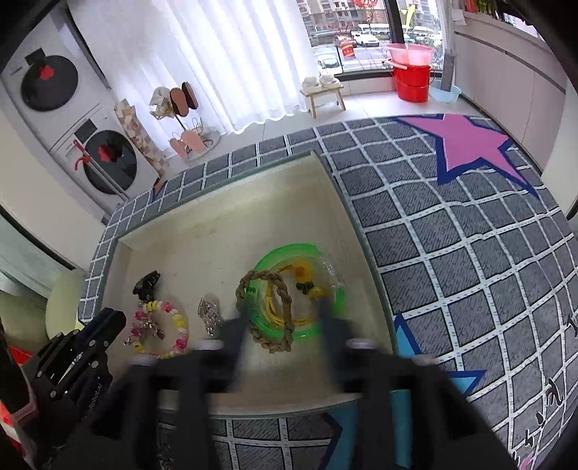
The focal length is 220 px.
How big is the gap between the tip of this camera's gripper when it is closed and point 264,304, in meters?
0.034

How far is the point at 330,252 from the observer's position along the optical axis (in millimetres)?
178

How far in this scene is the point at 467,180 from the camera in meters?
0.166

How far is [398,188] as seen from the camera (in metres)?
0.190

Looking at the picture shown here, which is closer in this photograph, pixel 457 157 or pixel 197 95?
pixel 457 157

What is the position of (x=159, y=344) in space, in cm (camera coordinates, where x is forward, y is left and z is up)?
(17.7, 12.0, -9.4)

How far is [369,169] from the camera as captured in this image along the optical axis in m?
0.214

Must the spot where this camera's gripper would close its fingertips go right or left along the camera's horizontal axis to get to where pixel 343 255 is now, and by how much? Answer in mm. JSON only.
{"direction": "right", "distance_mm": 47}

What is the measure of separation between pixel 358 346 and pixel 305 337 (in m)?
0.078

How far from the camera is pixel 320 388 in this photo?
0.124m

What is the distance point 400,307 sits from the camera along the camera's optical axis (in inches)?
5.45

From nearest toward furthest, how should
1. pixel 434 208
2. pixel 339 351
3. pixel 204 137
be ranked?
pixel 339 351, pixel 434 208, pixel 204 137

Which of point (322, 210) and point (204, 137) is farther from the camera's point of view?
point (204, 137)

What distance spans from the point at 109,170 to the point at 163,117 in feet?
1.956

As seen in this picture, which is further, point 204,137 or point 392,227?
point 204,137

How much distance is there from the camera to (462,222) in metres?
0.149

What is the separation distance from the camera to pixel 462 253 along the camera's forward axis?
0.450 ft

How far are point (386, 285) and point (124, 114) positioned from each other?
74.11 inches

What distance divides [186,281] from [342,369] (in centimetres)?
18.6

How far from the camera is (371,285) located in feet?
0.422

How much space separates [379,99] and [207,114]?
1.363 metres

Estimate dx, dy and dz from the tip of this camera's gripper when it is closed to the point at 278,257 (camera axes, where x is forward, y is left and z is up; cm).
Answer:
(4.2, 0.4, 2.8)

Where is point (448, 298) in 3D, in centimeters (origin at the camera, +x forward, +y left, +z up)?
(12.7, -12.1, -3.8)

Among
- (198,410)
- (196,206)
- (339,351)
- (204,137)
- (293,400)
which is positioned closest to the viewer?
(198,410)

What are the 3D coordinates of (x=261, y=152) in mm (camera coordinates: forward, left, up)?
(289, 30, 132)

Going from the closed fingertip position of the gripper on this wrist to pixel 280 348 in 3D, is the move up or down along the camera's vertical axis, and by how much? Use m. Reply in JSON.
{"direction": "down", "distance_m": 0.034}

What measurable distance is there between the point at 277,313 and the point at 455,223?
169 millimetres
